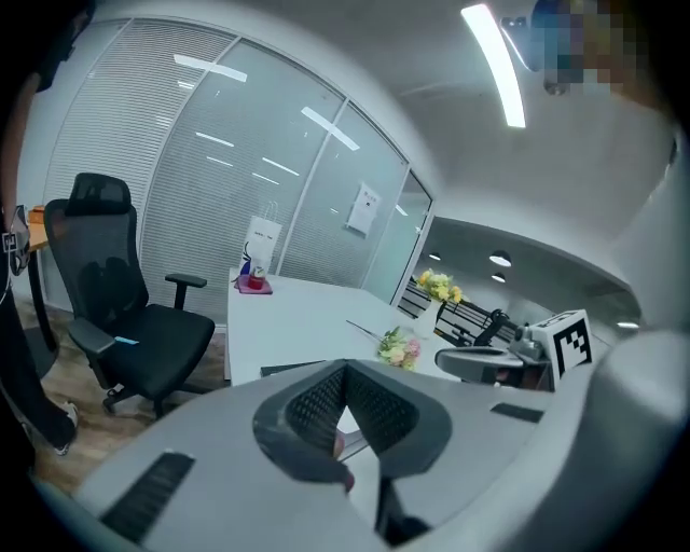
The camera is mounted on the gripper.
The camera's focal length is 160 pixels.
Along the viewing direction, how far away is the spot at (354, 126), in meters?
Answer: 1.23 meters.
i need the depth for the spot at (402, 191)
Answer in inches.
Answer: 76 inches.
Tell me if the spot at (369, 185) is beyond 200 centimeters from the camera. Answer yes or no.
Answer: No.
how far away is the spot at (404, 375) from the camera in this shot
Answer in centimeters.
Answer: 8 centimeters.
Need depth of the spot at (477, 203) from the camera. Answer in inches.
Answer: 78 inches.
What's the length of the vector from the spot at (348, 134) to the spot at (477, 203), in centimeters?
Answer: 217 centimeters.
